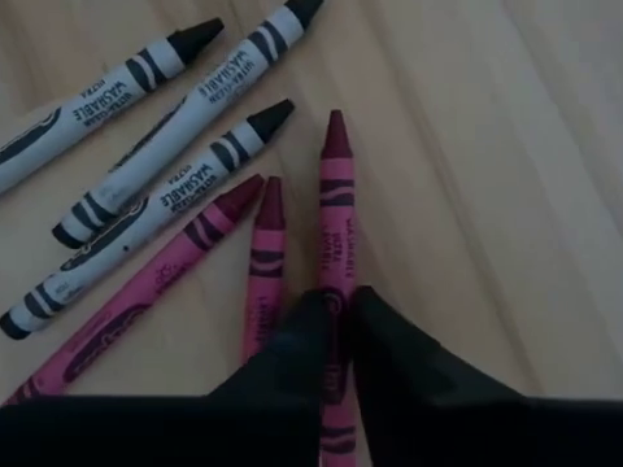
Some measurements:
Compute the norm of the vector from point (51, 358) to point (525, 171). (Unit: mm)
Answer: They're about 122mm apart.
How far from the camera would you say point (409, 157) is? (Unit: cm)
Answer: Its depth is about 10.0cm.
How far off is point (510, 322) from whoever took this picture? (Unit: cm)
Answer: Depth: 10.3cm.
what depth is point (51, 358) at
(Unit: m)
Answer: Depth: 0.099m.
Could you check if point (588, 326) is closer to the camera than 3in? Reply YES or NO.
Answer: NO
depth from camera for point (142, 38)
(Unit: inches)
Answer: It's 3.9in away.
